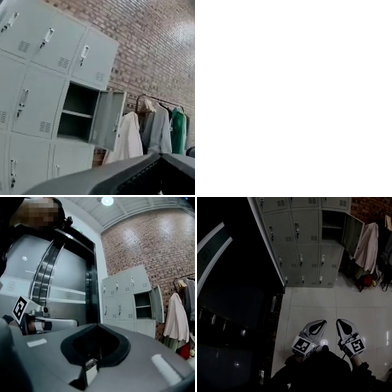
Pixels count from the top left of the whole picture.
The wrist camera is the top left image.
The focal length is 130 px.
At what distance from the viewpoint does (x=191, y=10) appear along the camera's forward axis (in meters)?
2.422

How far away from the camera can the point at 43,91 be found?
91.6 cm

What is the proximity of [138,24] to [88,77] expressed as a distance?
4.330ft

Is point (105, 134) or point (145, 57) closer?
point (105, 134)

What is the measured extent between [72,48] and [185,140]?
1.697 m

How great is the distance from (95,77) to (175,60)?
6.005 ft

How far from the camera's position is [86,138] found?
3.724 ft

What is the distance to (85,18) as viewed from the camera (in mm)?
1441

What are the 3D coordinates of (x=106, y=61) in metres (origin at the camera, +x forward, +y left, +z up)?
(1.090, -0.067, 0.297)

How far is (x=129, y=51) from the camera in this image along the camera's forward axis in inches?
65.40

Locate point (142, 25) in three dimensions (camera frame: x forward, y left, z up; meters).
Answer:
(1.756, -0.604, 1.118)

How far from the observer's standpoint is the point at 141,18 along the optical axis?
5.763ft

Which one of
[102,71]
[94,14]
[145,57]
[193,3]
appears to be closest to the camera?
[102,71]

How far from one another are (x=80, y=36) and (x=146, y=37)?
1.247 meters

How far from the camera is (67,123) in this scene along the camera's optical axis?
4.145 ft

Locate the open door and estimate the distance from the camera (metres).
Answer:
[112, 119], 0.903 metres

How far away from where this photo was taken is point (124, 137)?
1280mm

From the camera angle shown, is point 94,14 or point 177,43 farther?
point 177,43
